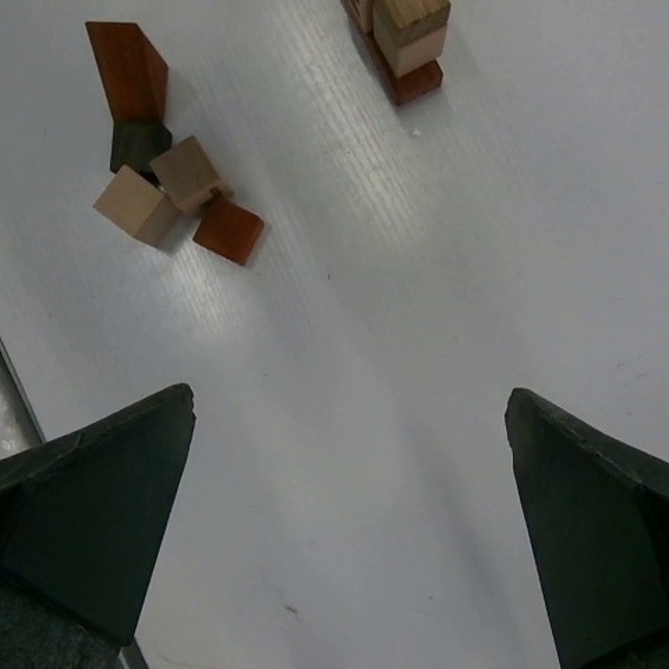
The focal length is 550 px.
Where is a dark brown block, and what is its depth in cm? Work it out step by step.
Location: (131, 68)
Opposite edges: (102, 78), (164, 61)
Size in the image = sqrt((164 - 102)**2 + (78 - 61)**2) = 64 px
True size ~ 3.6 cm
Distance from the camera = focal length * true size / size in the image = 550 * 3.6 / 64 = 30.9 cm
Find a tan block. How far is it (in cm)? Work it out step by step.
Location: (131, 202)
Opposite edges: (122, 229), (154, 187)
Size in the image = sqrt((154 - 122)**2 + (229 - 187)**2) = 53 px
True size ~ 2.9 cm
Distance from the camera = focal length * true size / size in the image = 550 * 2.9 / 53 = 30.1 cm
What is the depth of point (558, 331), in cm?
31.8
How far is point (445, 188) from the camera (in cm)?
32.3
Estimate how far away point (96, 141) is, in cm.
33.1
